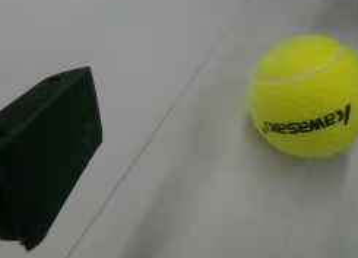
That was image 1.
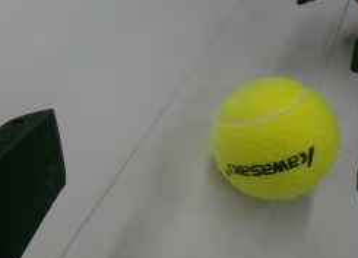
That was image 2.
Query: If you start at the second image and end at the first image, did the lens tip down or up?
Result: down
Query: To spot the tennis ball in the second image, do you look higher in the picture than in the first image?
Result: no
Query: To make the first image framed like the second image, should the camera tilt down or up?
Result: up
